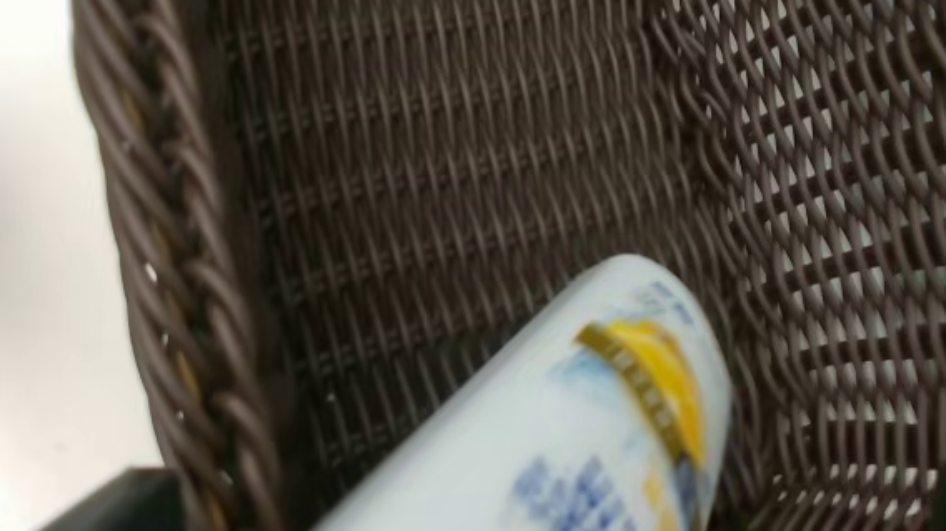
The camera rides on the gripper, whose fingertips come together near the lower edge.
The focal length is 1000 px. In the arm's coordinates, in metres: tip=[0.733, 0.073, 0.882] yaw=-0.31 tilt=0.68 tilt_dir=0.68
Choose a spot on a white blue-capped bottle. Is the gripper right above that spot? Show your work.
White blue-capped bottle: pixel (558, 456)
Spot straight below the gripper: (457, 498)
Offset right in the picture ~ 0.022 m
Offset up in the picture ~ 0.006 m
Picture right, in the arm's axes = (cos(yaw), sin(yaw)) = (cos(-0.31), sin(-0.31)) = (0.952, -0.305)
Picture up, in the arm's axes = (-sin(yaw), cos(yaw)) = (0.305, 0.952)
Move = offset right * picture right + offset up * picture up = 0.022 * (0.952, -0.305) + 0.006 * (0.305, 0.952) = (0.023, -0.001) m
New position = tip + move = (0.733, 0.073) + (0.023, -0.001) = (0.756, 0.072) m
Distance to move = sqrt(0.023**2 + (-0.001)**2) = 0.023 m
Lined up (within 0.02 m)? 0.023 >= 0.02, so no
